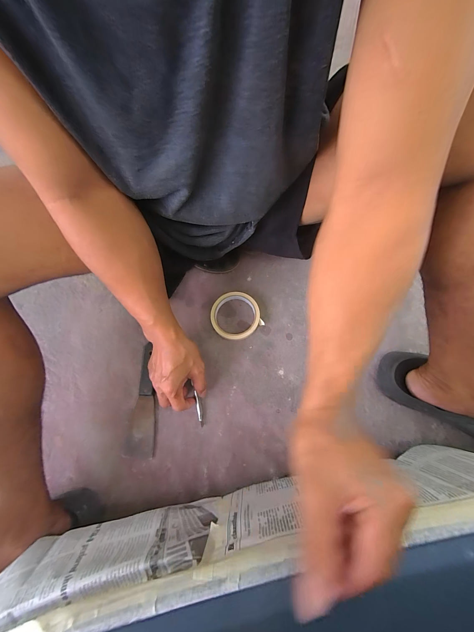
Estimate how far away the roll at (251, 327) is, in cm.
46.4
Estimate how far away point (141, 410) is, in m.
0.421
